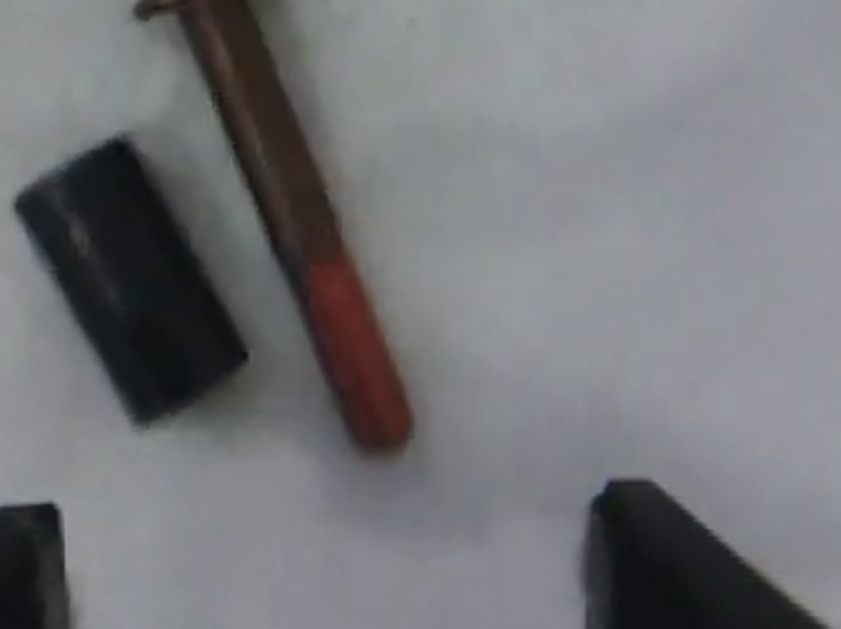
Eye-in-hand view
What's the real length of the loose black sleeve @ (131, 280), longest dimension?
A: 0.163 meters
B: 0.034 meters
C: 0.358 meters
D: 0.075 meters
B
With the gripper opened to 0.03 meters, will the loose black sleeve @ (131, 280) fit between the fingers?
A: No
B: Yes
B
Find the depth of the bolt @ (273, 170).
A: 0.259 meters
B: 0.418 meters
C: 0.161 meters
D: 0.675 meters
C
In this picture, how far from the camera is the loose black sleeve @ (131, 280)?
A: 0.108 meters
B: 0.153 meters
B
